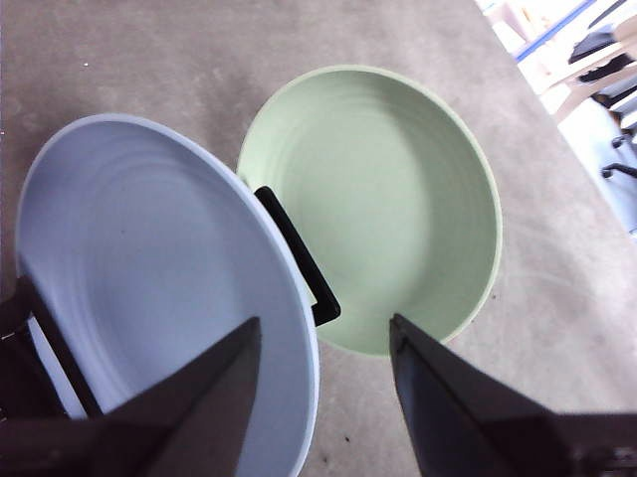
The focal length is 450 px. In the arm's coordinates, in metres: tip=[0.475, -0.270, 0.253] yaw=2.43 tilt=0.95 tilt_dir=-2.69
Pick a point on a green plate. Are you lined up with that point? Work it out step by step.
Green plate: pixel (388, 199)
Spot straight below the gripper: (164, 424)
Error right in the image ≈ 0.105 m
Error up in the image ≈ 0.137 m
Image right, in the arm's axes = (cos(yaw), sin(yaw)) = (cos(2.43), sin(2.43)) = (-0.757, 0.653)
Image up, in the arm's axes = (-sin(yaw), cos(yaw)) = (-0.653, -0.757)
Move = error right · image right + error up · image up = 0.105 · (-0.757, 0.653) + 0.137 · (-0.653, -0.757) = (-0.169, -0.035) m
Goal = tip + move = (0.475, -0.270) + (-0.169, -0.035) = (0.306, -0.305) m
Length of the move = √((-0.169)² + (-0.035)²) = 0.173 m
Lined up (within 0.02 m)? 0.173 ≥ 0.02, so no
